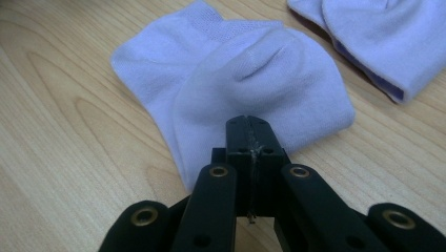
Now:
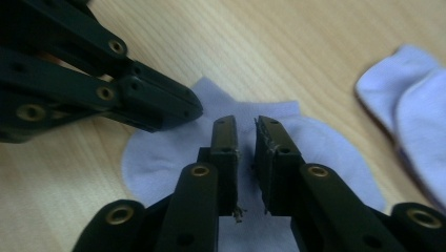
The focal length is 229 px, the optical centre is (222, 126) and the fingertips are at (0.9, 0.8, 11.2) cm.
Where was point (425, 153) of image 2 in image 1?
[354, 34]
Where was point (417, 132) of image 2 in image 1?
[343, 18]
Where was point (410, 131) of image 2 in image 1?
[337, 19]
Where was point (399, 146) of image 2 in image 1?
[333, 38]
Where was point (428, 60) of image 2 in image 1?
out of view
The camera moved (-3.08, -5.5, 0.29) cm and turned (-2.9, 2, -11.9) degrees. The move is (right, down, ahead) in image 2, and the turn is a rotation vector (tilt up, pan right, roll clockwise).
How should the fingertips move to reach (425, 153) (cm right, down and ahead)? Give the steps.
Same point in image 1: (354, 34)
Lens distortion: small
With the camera's turn undone = (354, 34) rotated by (2.9, -2, 11.9) degrees = (363, 51)
Parallax in y = 51 - 153 = -102 px
Pixels from centre = 51 - 126 = -75 px
Depth = (focal length * move down - pixels from centre * move ahead) / parallax = (229 * (-5.5) - (-75) * 0.29) / (-102) = (-1259.5 - (-21.75)) / (-102) = -1237.75 / (-102) = 12.1 cm
Right of the camera ≈ 10.9 cm
Down from the camera ≈ 1.5 cm
From the fingertips = (right, down, depth) - fingertips = (10.9, 1.5, 12.1) - (0.9, 0.8, 11.2) = (10.0, 0.7, 0.9) cm
Would the fingertips close on that exact spot? no
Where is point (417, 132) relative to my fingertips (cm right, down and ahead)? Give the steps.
Same point in image 1: (343, 18)
Lens distortion: small
With the camera's turn undone = (343, 18) rotated by (2.9, -2, 11.9) degrees = (356, 33)
Parallax in y = 33 - 132 = -99 px
Pixels from centre = 33 - 126 = -93 px
Depth = (focal length * move down - pixels from centre * move ahead) / parallax = (229 * (-5.5) - (-93) * 0.29) / (-99) = (-1259.5 - (-26.97)) / (-99) = -1232.53 / (-99) = 12.4 cm
Right of the camera = (x - centre x) * depth / focal length = (417 - 222) * 12.4 / 229 = 10.6 cm
Down from the camera = (y - centre y) * depth / focal length = (132 - 126) * 12.4 / 229 = 0.3 cm
From the fingertips = (right, down, depth) - fingertips = (10.6, 0.3, 12.4) - (0.9, 0.8, 11.2) = (9.7, -0.5, 1.2) cm
Would the fingertips close on that exact spot? no
